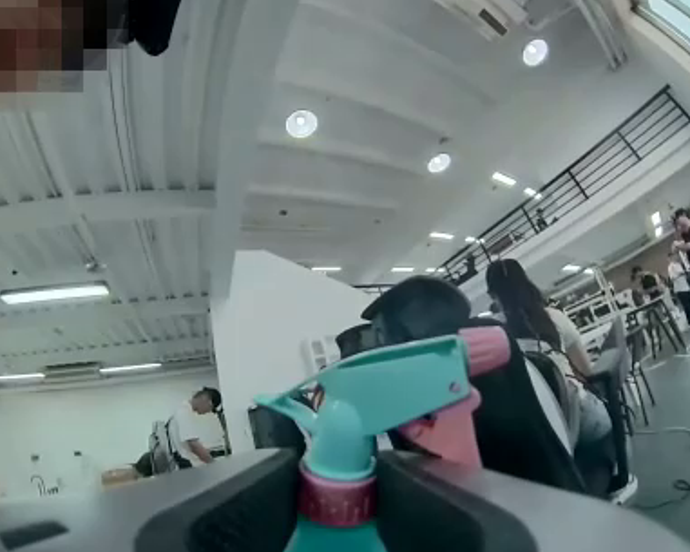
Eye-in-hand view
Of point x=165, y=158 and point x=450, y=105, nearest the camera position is point x=165, y=158.
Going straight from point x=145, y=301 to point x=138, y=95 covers 2.79 meters.
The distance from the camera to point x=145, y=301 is 3.14 meters.
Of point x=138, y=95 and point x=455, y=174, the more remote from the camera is point x=455, y=174.
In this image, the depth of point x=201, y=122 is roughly 1.52 meters.
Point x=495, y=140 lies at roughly 5.42 meters from the camera.
